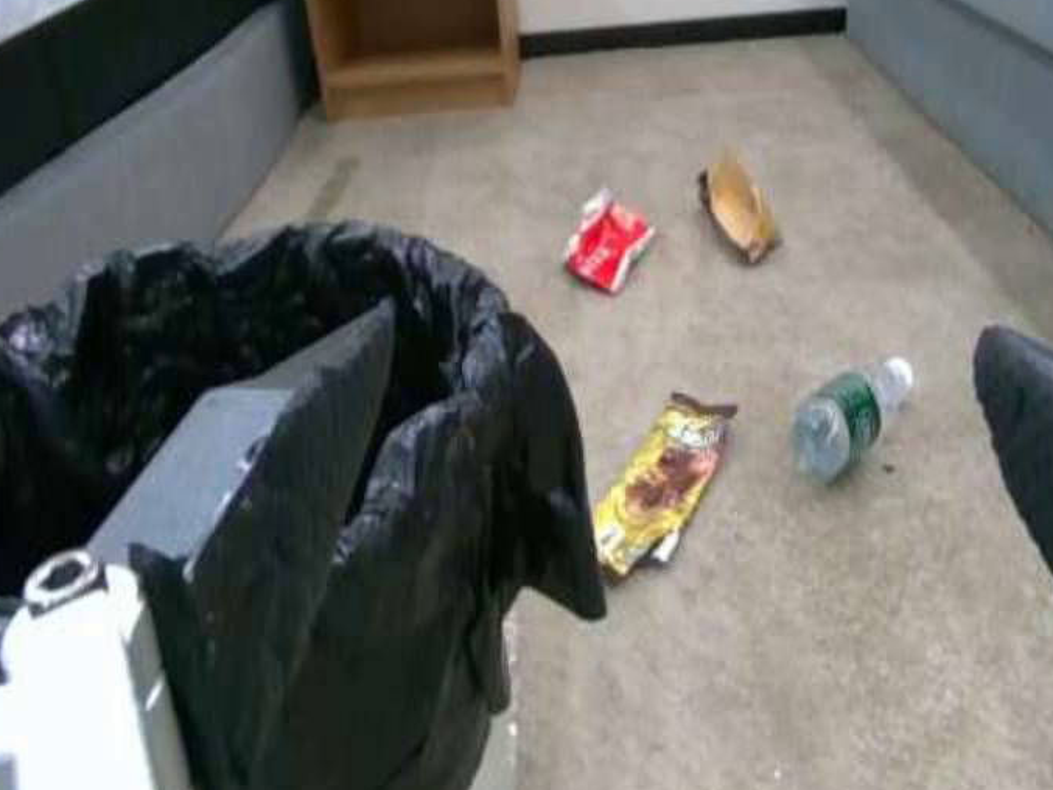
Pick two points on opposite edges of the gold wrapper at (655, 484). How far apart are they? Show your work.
True size: about 7.4 cm
Edge pixels: (625, 466), (697, 508)
Size in pixels = sqrt((697 - 625)^2 + (508 - 466)^2) = 83 px
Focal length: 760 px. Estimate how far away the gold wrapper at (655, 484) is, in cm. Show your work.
Depth = focal length * true size / size in pixels = 760 * 7.4 / 83 = 67.8 cm
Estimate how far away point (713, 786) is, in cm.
49.8
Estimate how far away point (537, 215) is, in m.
1.196
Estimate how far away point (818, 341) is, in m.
0.881
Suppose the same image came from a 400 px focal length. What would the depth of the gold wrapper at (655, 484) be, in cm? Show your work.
Depth = focal length * true size / size in pixels = 400 * 7.4 / 83 = 35.7 cm
